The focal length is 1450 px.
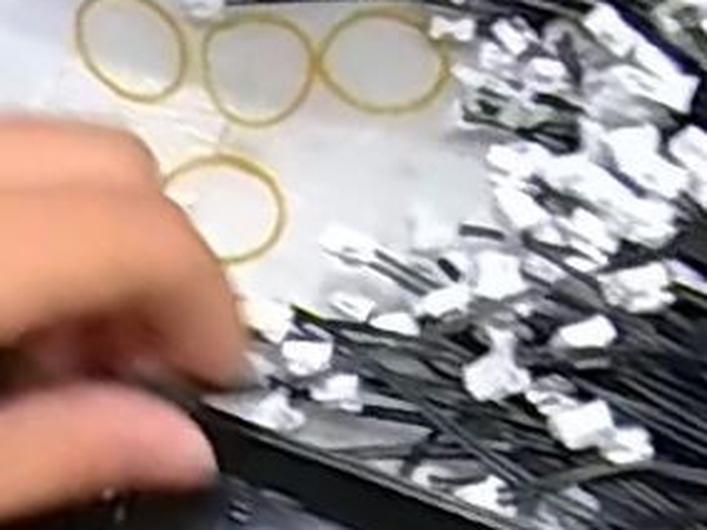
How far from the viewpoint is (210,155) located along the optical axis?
1.095 ft

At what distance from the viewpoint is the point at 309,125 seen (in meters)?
0.34

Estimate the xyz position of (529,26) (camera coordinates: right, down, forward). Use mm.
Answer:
(40, -55, 347)

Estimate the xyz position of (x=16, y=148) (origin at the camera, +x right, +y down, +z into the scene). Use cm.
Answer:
(-5.0, -1.8, 21.4)

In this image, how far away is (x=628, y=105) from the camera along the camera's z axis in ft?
0.97

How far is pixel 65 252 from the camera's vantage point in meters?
0.21

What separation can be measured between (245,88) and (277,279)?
0.165 feet

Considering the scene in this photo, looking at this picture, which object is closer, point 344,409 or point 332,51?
point 344,409

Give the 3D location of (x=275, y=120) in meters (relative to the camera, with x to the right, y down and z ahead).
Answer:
(-0.018, -0.034, 0.340)

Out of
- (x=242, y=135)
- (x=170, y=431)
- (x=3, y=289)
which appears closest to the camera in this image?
(x=3, y=289)

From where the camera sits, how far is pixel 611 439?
0.28 m

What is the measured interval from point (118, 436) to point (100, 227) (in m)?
0.04

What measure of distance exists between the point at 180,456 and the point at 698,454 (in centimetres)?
9.8

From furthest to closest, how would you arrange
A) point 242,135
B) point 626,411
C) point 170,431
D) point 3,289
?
1. point 242,135
2. point 626,411
3. point 170,431
4. point 3,289

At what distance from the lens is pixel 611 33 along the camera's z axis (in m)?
0.31

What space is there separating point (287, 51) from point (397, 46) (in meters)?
0.03

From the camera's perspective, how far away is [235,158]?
1.098ft

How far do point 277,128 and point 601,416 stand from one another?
4.27 inches

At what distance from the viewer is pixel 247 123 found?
33.9 centimetres

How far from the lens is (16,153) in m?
0.21

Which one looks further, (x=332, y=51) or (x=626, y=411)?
(x=332, y=51)

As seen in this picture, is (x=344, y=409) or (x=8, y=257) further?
(x=344, y=409)

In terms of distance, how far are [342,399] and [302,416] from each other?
0.039 ft
